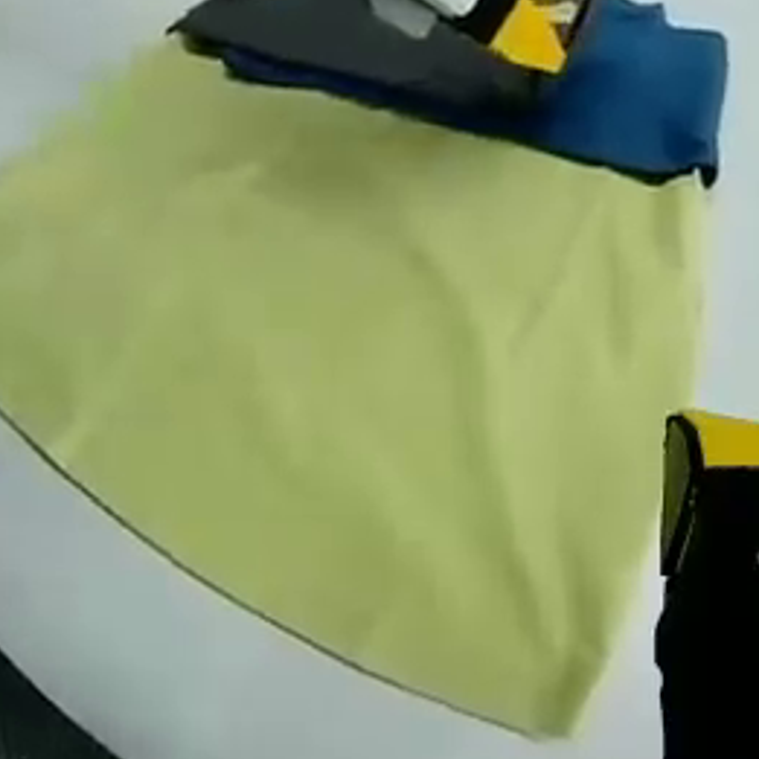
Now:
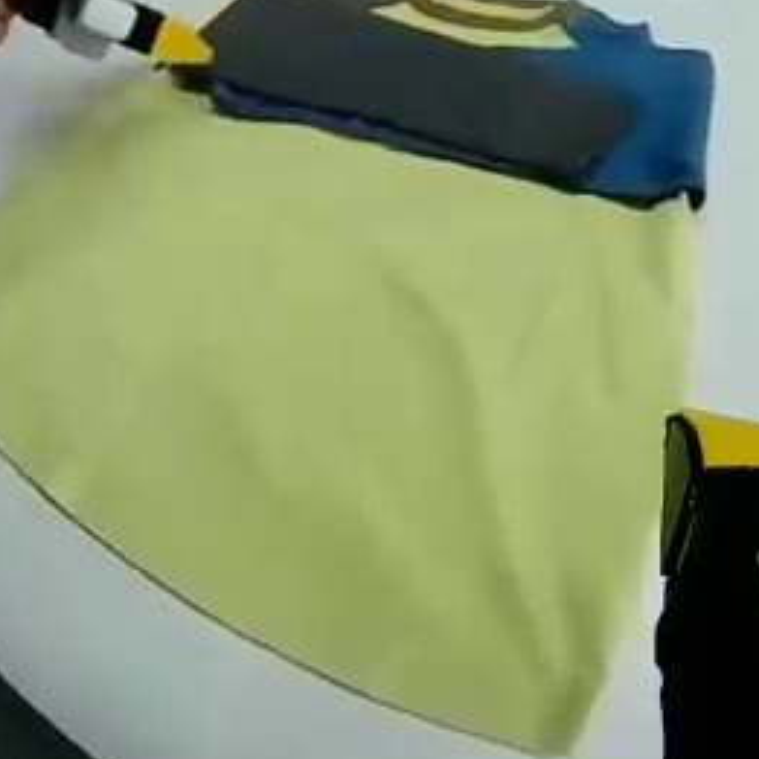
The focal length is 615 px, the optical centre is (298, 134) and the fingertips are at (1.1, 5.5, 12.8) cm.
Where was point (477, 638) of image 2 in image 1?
[478, 611]
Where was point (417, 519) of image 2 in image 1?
[422, 488]
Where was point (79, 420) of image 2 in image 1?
[86, 382]
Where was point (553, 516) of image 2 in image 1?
[558, 489]
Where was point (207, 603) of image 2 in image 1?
[211, 573]
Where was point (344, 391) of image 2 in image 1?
[353, 357]
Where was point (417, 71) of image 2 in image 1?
[432, 42]
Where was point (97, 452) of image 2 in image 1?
[102, 413]
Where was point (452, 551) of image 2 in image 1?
[456, 523]
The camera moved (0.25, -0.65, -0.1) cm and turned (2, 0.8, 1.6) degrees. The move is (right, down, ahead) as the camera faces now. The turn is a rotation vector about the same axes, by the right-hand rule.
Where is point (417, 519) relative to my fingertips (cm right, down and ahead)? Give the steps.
Same point in image 1: (422, 488)
Lens distortion: too large to triangulate
Estimated depth ≈ 17.1 cm
Right of the camera ≈ 3.9 cm
Down from the camera ≈ 12.6 cm
Offset = (right, down, depth) - fingertips = (3.9, 12.6, 17.1) - (1.1, 5.5, 12.8) = (2.8, 7.1, 4.3) cm
If I closed now, would that point be between the fingertips? no
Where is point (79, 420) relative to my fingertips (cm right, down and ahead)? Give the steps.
Same point in image 1: (86, 382)
Lens distortion: too large to triangulate
Estimated depth ≈ 21.6 cm
Right of the camera ≈ -8.7 cm
Down from the camera ≈ 11.4 cm
Offset = (right, down, depth) - fingertips = (-8.7, 11.4, 21.6) - (1.1, 5.5, 12.8) = (-9.8, 5.9, 8.8) cm
If I closed now, would that point be between the fingertips? no
